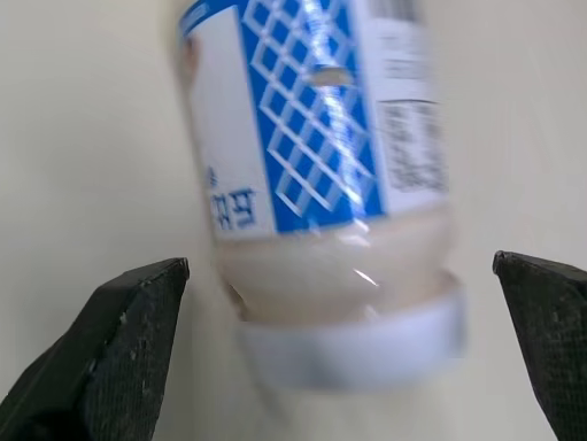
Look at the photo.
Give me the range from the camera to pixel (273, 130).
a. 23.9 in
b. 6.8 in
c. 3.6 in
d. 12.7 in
c
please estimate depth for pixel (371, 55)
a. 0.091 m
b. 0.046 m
a
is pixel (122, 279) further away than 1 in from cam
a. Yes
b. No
a
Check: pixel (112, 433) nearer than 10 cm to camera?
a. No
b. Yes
b
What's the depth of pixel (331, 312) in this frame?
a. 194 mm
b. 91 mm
b
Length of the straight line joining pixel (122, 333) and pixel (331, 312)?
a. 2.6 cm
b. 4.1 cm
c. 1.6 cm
b
